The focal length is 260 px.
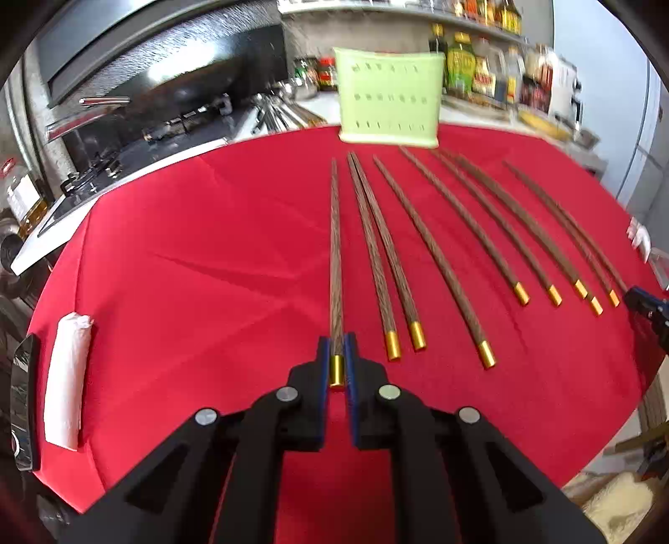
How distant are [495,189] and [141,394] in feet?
1.199

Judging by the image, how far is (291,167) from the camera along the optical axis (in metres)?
0.277

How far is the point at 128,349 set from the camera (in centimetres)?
14.2

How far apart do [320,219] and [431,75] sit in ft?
0.791

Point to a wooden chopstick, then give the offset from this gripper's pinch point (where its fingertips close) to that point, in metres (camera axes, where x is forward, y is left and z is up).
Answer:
[335,251], offset (0.051, -0.002, 0.056)

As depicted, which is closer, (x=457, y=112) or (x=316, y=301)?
(x=316, y=301)

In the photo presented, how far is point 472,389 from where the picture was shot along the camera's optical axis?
0.382 feet

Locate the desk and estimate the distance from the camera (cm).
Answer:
(188, 260), 19.4 cm

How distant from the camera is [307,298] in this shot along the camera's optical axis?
162 millimetres

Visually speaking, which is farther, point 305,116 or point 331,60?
point 331,60

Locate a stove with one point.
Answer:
[138,138]

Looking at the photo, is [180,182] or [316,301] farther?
[180,182]

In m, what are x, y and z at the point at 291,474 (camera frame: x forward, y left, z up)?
(0.098, 0.021, -0.093)

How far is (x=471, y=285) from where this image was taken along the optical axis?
0.159 metres

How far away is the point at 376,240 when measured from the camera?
190 mm

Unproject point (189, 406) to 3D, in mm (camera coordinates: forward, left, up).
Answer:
(119, 83, -72)

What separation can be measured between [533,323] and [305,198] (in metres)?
0.217

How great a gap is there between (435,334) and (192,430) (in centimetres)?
13.0

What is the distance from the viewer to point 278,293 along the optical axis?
0.166 meters

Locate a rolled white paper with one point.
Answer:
(67, 381)

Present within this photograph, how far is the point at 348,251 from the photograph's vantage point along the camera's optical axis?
0.185 m
